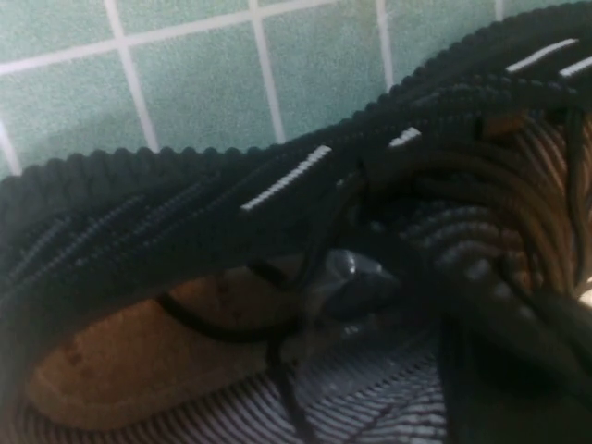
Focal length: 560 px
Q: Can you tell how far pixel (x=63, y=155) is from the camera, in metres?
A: about 0.168 m
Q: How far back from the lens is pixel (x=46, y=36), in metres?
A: about 0.157 m
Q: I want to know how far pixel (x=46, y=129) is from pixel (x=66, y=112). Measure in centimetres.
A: about 0.8 cm
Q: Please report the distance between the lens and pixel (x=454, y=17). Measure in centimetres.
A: about 18.4 cm
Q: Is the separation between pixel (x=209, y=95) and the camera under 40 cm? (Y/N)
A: Y
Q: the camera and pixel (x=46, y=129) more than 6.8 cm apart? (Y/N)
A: Y
